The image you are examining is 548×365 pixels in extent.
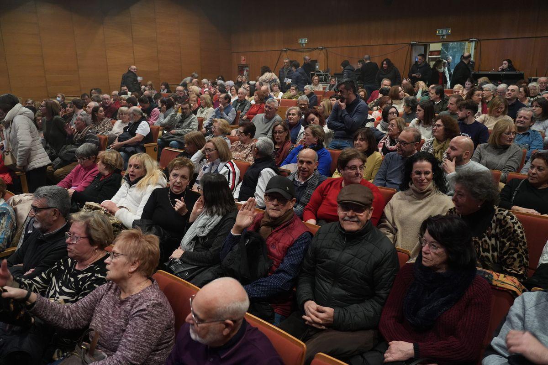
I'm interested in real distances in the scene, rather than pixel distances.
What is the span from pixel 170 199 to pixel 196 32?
14.2m

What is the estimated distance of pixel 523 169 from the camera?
381cm

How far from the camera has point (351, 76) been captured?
11.5 meters

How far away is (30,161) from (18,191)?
61 centimetres

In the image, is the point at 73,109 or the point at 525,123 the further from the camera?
the point at 73,109

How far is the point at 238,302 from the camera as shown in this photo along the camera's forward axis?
59.1 inches

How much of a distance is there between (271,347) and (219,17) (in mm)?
16813

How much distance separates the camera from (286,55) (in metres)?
15.5

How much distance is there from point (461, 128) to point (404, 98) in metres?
1.63

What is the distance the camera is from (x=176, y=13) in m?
15.1

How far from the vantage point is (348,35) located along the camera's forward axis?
1405 centimetres

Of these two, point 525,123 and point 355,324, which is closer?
point 355,324

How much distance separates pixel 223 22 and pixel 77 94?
6889mm

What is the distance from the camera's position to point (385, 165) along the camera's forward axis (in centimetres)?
370

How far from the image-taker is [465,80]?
10.1m

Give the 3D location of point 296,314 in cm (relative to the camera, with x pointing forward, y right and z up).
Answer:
(226, 13, -75)

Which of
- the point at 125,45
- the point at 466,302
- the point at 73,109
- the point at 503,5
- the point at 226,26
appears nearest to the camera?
the point at 466,302

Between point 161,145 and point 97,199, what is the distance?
292 centimetres

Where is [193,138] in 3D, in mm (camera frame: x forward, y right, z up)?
(4762, -968, 529)

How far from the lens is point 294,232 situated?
240cm

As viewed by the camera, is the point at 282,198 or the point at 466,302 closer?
the point at 466,302

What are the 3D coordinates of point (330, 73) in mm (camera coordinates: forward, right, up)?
(14469, 2074, 3973)

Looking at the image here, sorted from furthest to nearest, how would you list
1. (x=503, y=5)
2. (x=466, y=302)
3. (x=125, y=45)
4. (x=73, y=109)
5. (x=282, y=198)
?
1. (x=125, y=45)
2. (x=503, y=5)
3. (x=73, y=109)
4. (x=282, y=198)
5. (x=466, y=302)
